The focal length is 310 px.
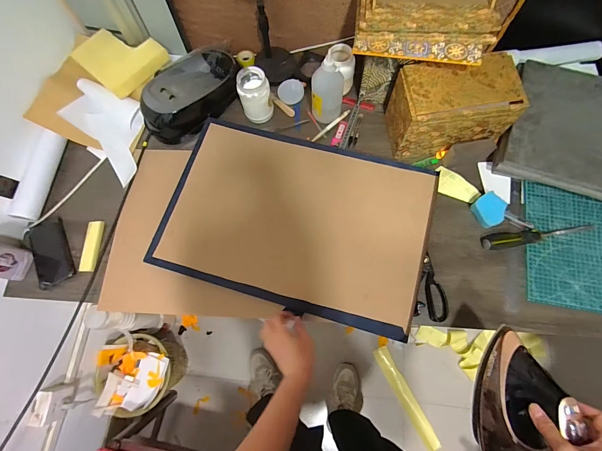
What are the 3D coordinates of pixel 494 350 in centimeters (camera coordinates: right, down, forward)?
(32.1, 20.8, 51.3)

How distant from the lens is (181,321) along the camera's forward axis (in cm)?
136.3

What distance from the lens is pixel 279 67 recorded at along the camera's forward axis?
2.819ft

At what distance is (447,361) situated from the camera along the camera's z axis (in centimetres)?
126.8

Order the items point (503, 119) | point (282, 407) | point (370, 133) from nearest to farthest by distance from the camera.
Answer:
point (282, 407), point (503, 119), point (370, 133)

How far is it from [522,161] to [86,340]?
1317 millimetres

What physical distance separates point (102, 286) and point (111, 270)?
1.50 inches

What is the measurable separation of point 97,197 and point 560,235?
1103mm

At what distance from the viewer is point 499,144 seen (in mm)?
738

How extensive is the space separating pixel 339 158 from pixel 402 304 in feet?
1.158

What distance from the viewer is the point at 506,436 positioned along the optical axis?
0.471 metres

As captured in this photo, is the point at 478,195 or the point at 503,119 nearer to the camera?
the point at 503,119

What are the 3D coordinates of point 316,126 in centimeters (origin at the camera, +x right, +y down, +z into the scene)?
(4.1, -26.3, 82.2)

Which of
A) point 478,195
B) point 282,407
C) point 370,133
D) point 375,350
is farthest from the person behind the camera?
point 375,350

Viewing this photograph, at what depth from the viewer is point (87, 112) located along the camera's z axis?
2.705 ft

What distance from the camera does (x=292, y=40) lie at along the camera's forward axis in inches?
33.96

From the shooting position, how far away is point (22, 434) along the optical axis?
806 millimetres

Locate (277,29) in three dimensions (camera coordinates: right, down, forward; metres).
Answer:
(-0.064, -0.531, 0.835)

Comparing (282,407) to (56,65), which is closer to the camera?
(282,407)

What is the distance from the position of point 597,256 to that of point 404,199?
445 mm

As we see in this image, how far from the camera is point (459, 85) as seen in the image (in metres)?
0.639

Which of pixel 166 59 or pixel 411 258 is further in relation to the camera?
pixel 166 59

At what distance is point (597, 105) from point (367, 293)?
673 millimetres
